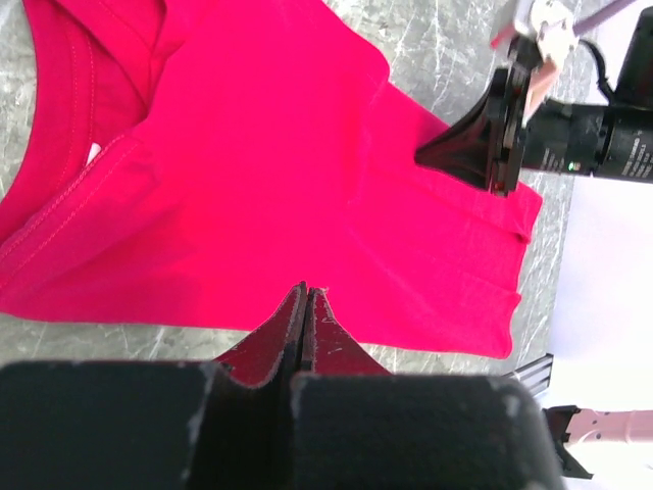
how far away is the spot at pixel [32, 261] from the camera in this shot
It's about 18.5 cm away.

Let me check the distance from the spot at pixel [242, 214] to the spot at pixel [32, 261].
It comes to 12.9 cm.

If I drew a straight line from the spot at pixel [258, 74] to the spot at pixel [77, 296], how long would it be?
Looks like 18.2 cm.

Looking at this photo, what's the depth of the spot at pixel [77, 296]?
Close to 21.8 cm.

Estimate the distance from the camera to the spot at pixel [258, 74].
The camera is 27.5 cm from the spot at pixel [258, 74].

How far from the camera would you say the spot at pixel [249, 27] is?
It's 26.2 cm away.

Is the spot at pixel [242, 214] more in the foreground than the spot at pixel [646, 305]?
yes

